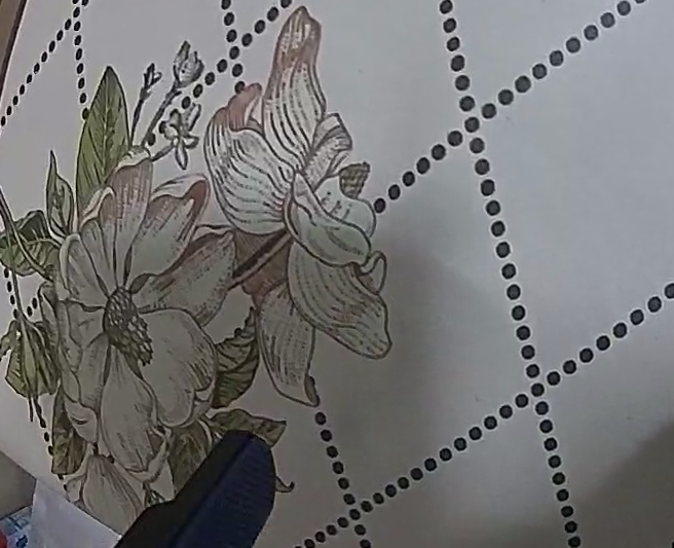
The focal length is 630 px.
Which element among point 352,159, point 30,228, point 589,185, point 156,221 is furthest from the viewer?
point 30,228

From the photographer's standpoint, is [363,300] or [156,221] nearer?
[363,300]

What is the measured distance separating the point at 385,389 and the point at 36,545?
0.734m

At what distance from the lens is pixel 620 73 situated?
12.5cm

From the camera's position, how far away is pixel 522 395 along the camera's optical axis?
14.5 cm

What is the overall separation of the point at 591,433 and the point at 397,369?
0.165 ft

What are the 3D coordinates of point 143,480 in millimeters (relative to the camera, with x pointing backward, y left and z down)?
(-197, 68, 67)

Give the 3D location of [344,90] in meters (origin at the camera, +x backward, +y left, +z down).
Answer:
(-0.151, -0.001, -0.044)

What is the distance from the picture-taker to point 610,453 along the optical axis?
0.455 ft

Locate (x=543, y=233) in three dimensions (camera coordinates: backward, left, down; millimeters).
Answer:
(-137, -47, -9)

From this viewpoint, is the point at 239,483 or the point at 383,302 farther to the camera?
the point at 383,302

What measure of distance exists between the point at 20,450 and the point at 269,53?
18.0 centimetres

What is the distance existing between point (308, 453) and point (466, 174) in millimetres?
87

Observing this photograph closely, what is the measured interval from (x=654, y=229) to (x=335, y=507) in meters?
0.113

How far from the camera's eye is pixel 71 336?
200 millimetres

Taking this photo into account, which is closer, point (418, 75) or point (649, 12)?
point (649, 12)

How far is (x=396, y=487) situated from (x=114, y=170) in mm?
121

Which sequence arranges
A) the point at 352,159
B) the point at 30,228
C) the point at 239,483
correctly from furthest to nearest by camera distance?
the point at 30,228, the point at 352,159, the point at 239,483

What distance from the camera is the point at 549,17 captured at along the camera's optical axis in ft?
0.424

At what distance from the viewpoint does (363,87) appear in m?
0.149

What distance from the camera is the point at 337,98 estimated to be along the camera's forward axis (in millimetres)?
152

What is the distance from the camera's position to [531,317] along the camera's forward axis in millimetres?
141

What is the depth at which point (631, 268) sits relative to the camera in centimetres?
13.0
